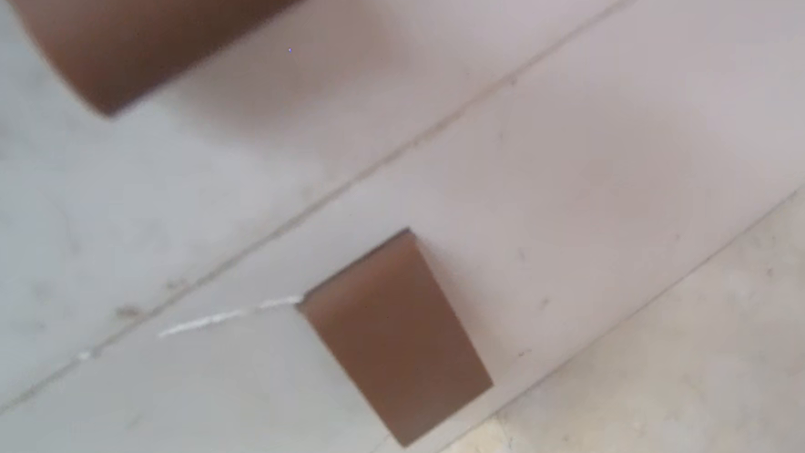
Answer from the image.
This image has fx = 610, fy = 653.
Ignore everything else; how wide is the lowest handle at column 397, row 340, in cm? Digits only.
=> 2.0
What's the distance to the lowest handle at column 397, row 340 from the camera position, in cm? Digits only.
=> 9.8
